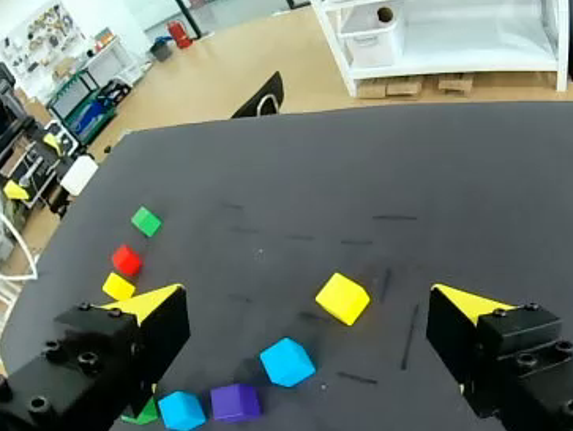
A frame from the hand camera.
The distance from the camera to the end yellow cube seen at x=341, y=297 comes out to 10.4 inches.
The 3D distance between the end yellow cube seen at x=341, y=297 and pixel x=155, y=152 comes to 21.4 inches.
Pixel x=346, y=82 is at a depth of 66.0 inches.
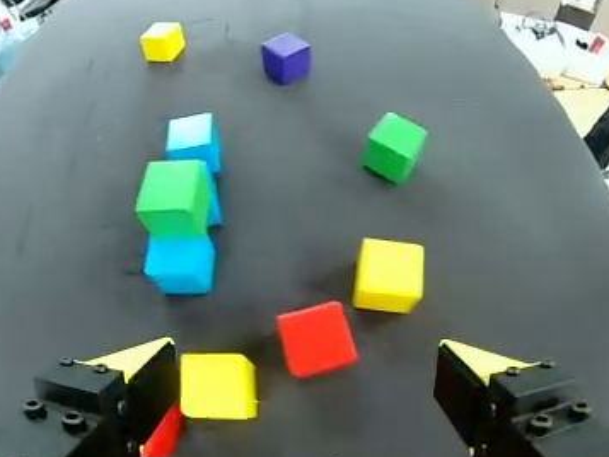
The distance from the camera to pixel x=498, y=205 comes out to 9.0 inches.
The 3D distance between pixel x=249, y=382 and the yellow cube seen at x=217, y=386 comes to 0.7 inches.
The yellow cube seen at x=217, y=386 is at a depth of 5.8 inches.
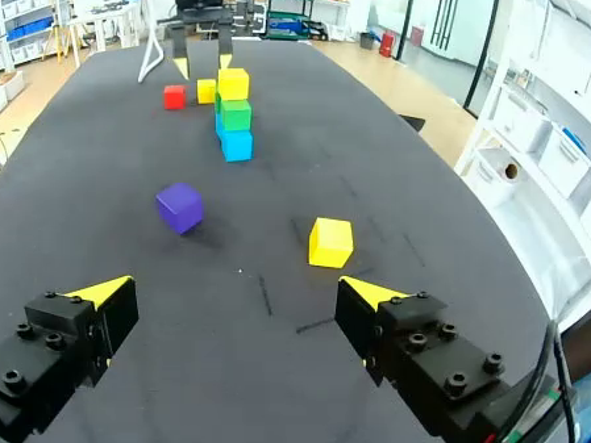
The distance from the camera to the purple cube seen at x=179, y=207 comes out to 8.4 inches.
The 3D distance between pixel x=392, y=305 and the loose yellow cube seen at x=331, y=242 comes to 5.6 inches.
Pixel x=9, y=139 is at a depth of 47.7 inches.
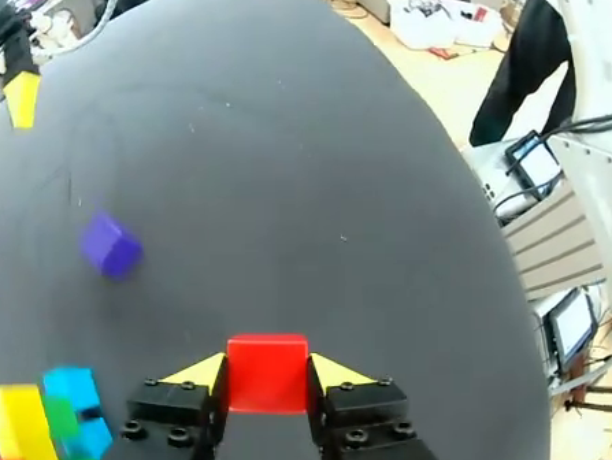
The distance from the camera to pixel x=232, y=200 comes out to 7.9 inches.
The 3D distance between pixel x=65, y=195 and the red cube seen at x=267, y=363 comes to 10.4 inches.
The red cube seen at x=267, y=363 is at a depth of 3.9 inches.
